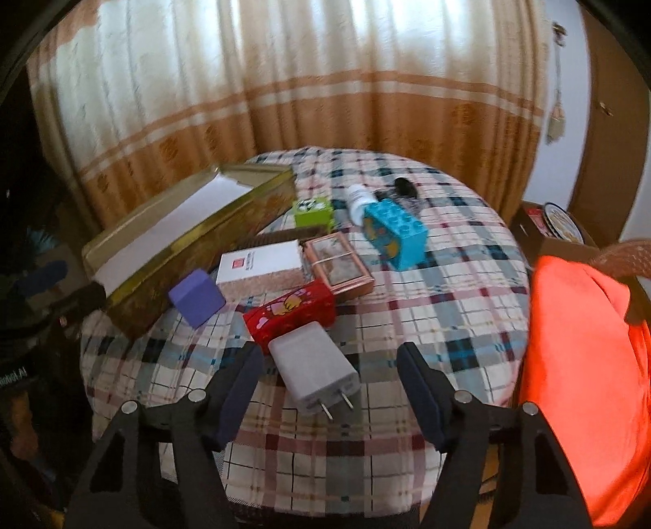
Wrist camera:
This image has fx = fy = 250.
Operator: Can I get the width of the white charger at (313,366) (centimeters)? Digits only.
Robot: 3.8
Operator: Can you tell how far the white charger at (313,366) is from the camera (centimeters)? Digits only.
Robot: 13.7
